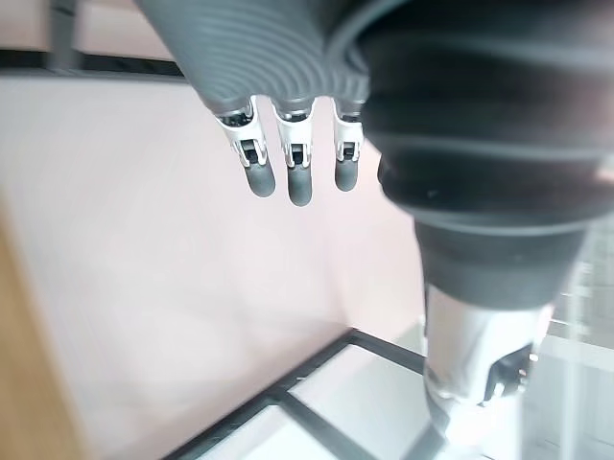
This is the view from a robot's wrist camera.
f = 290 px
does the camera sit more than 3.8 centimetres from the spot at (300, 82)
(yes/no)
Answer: Yes
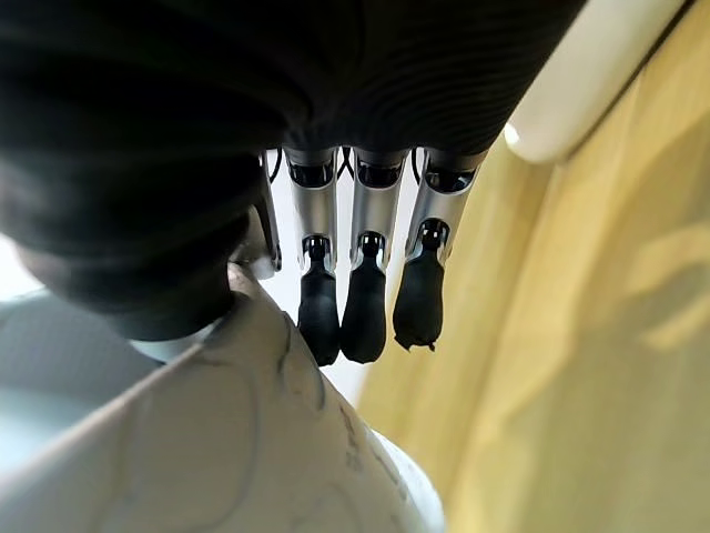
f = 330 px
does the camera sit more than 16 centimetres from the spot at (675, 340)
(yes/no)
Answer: No
